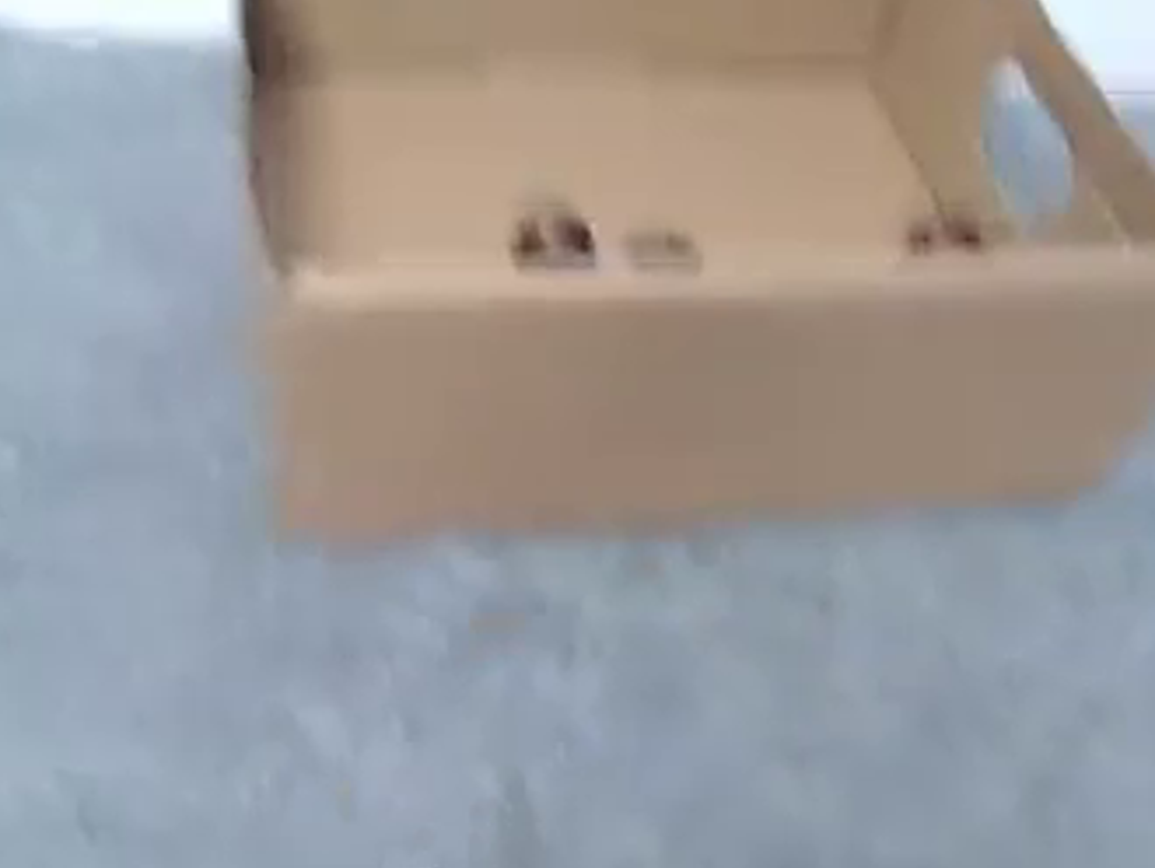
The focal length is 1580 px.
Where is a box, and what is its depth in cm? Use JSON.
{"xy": [712, 68], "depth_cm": 45.8}
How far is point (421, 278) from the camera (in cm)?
28.3
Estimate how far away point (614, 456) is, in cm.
32.2
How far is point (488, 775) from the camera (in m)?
0.30
